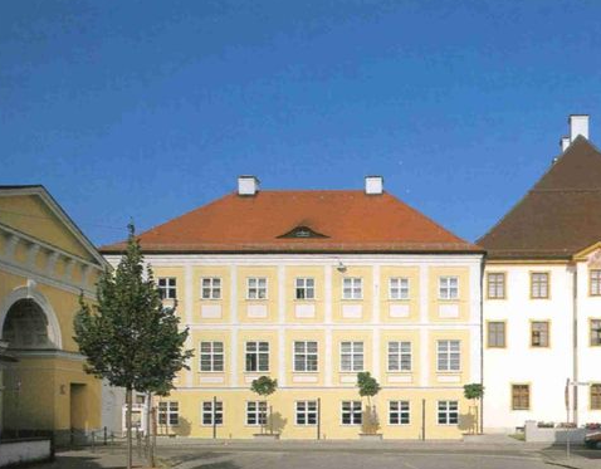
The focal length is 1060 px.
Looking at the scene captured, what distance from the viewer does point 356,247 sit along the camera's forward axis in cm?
6009

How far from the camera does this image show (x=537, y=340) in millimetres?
60264

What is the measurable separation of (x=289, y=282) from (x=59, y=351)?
2249cm

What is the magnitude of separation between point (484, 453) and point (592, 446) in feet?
25.0

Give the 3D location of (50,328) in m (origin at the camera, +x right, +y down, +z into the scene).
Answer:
(-9.22, 3.48, 39.14)

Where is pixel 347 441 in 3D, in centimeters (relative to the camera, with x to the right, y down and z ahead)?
(243, 1067, 5466)

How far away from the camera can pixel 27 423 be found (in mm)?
38917

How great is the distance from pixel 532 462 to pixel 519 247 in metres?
24.4

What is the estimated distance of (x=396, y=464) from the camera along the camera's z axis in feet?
111

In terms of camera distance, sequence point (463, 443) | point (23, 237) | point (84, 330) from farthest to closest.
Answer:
1. point (463, 443)
2. point (23, 237)
3. point (84, 330)

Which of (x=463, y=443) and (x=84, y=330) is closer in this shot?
(x=84, y=330)

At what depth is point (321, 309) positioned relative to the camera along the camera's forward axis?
6009 centimetres

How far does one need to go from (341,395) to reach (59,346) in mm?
23003

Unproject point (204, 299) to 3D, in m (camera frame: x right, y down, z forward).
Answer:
(-5.44, 3.70, 60.08)

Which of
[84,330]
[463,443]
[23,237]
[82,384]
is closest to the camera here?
[84,330]

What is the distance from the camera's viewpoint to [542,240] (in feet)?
201

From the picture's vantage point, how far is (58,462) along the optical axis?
31.5 meters

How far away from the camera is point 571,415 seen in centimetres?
5866

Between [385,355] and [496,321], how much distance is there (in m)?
6.64

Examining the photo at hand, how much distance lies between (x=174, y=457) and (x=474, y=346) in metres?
25.2

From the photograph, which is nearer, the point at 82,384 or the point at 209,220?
the point at 82,384

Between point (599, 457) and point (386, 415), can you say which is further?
point (386, 415)

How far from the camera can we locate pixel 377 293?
60.0m
